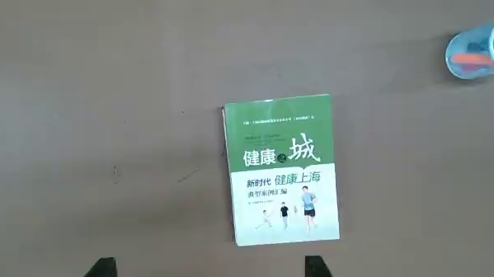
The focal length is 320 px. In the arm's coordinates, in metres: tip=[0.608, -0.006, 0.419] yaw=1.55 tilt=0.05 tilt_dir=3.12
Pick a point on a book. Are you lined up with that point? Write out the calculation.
Book: at (280, 152)
Going straight down, the gripper lands at: (227, 161)
Error right in the picture ≈ 0.088 m
Error up in the picture ≈ 0.019 m
Picture right, in the arm's axes = (cos(yaw), sin(yaw)) = (cos(1.55), sin(1.55)) = (0.021, 1.000)
Picture up, in the arm's axes = (-sin(yaw), cos(yaw)) = (-1.000, 0.021)
Move = error right * picture right + error up * picture up = 0.088 * (0.021, 1.000) + 0.019 * (-1.000, 0.021) = (-0.017, 0.088) m
Target = tip + move = (0.608, -0.006) + (-0.017, 0.088) = (0.591, 0.082) m
Length of the move = sqrt((-0.017)^2 + 0.088^2) = 0.090 m
Lined up (within 0.02 m)? 0.090 >= 0.02, so no
